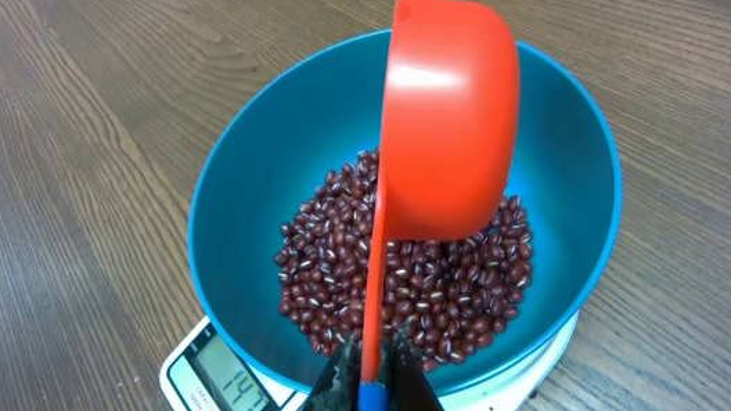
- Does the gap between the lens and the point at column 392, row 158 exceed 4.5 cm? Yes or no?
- yes
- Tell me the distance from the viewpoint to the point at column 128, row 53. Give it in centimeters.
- 46.6 cm
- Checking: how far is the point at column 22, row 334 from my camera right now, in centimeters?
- 31.1 cm
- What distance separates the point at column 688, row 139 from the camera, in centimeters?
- 25.9 cm
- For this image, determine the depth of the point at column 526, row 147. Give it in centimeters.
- 21.1 cm
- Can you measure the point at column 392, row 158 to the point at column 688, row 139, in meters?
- 0.247 m
